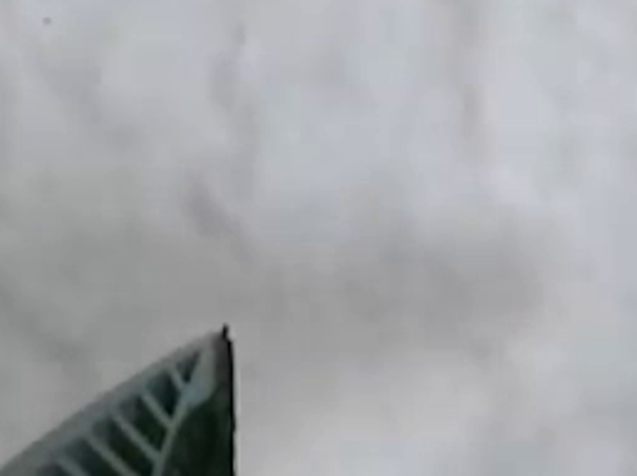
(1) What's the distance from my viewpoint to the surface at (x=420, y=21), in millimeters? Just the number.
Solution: 134
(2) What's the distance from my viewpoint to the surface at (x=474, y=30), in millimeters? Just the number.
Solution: 133
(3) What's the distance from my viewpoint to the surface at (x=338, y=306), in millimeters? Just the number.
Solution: 140
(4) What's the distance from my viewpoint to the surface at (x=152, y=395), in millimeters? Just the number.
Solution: 114
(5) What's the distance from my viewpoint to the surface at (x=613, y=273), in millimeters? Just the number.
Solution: 137
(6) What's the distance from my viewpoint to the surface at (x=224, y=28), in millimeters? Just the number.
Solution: 135
